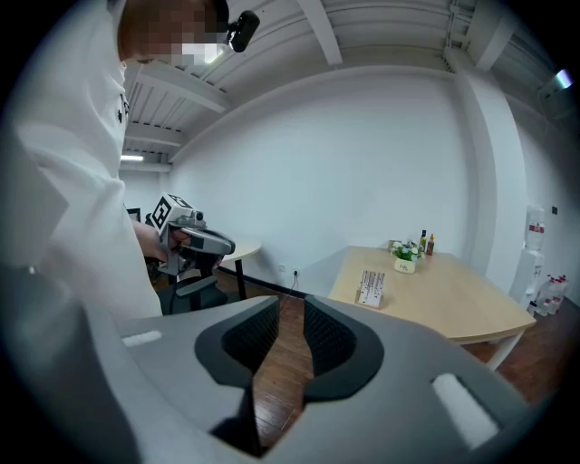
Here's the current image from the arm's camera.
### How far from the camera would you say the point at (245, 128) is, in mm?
1605 millimetres

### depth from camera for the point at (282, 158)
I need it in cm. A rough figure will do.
142 centimetres

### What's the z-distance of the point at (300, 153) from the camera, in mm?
1319 millimetres

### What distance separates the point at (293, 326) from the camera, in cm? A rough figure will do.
119 centimetres

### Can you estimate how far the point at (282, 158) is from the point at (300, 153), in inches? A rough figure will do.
9 inches

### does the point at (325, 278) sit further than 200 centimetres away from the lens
no

